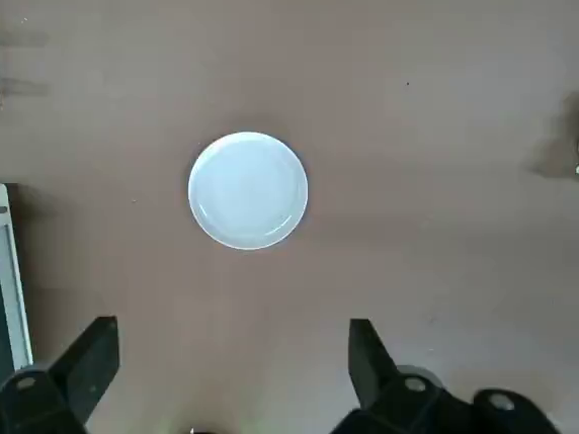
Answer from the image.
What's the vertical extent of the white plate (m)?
around 0.016 m

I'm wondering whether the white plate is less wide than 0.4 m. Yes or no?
yes

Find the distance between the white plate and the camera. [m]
around 0.620 m

